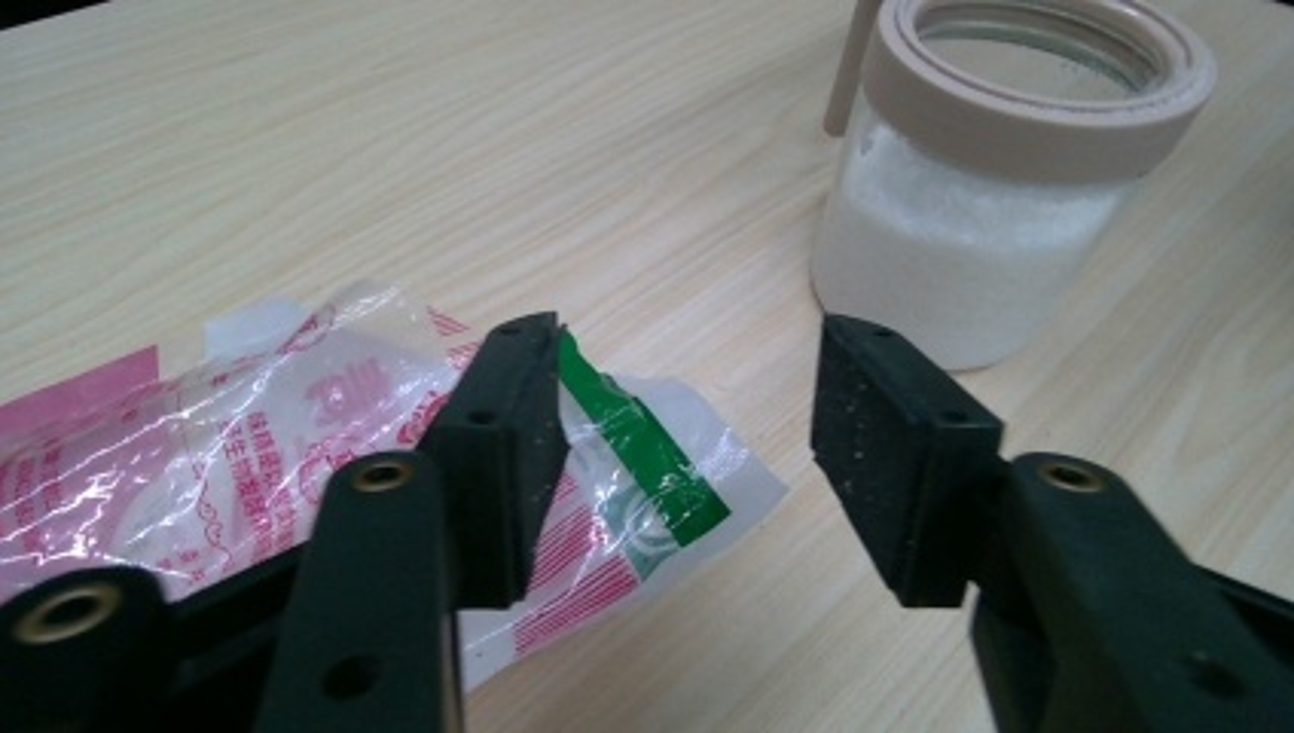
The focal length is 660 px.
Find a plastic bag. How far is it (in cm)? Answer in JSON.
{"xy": [163, 477], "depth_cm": 15.6}
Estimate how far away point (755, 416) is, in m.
0.21
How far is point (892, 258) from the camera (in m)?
0.19
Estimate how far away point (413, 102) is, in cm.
31.4
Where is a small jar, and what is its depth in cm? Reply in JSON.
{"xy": [1030, 99], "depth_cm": 14.7}
